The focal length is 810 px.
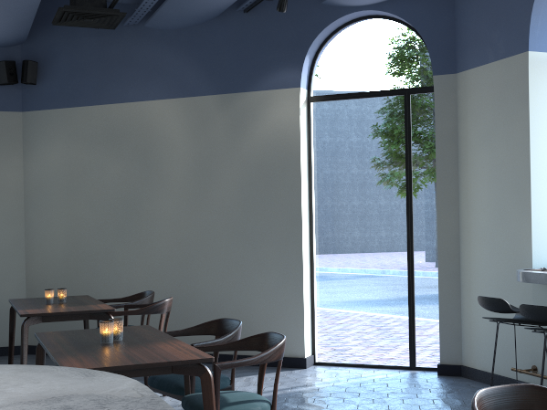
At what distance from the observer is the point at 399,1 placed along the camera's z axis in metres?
7.36

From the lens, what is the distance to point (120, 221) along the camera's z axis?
8544mm

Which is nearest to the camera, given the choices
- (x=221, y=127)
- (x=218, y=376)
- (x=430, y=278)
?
(x=218, y=376)

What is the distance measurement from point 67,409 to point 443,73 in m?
6.36

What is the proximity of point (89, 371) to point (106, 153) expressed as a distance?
719cm

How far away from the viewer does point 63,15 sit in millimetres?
7974

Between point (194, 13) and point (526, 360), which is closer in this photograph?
point (526, 360)

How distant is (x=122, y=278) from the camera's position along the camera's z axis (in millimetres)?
8525

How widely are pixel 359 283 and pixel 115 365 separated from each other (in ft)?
14.1

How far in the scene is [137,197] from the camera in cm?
846

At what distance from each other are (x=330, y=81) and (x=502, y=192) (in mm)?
2151

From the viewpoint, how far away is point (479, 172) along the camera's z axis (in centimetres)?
682

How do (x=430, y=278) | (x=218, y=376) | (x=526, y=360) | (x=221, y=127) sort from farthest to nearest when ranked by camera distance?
(x=221, y=127), (x=430, y=278), (x=526, y=360), (x=218, y=376)

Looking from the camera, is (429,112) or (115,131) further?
(115,131)

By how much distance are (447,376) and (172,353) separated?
12.4ft

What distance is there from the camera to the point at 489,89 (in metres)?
6.69

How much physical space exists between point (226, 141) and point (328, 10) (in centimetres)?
161

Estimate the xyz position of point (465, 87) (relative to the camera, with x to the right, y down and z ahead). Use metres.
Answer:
(1.67, -1.02, 7.02)

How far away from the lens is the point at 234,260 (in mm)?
8003

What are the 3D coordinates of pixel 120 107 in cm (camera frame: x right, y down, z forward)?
(-160, -102, 856)

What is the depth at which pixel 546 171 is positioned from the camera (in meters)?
6.27

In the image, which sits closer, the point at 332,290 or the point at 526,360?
the point at 526,360

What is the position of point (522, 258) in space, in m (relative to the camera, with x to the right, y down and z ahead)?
(1.96, 0.42, 6.30)
